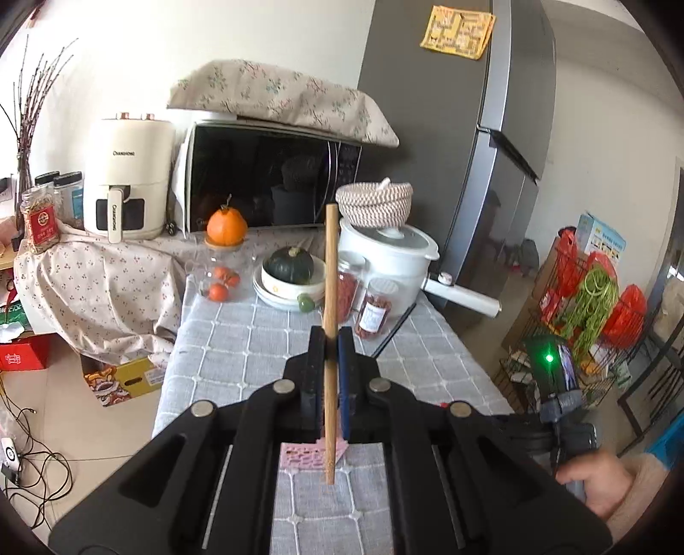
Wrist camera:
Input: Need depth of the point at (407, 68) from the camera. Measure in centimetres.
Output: approximately 66.6 cm
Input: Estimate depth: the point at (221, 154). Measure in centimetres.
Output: approximately 47.7 cm
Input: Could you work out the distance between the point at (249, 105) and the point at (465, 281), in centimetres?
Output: approximately 75.1 cm
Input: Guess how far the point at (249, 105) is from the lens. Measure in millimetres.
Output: approximately 430 mm
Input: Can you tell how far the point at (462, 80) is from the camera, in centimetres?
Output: approximately 53.5 cm
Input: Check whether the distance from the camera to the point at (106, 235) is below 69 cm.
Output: yes
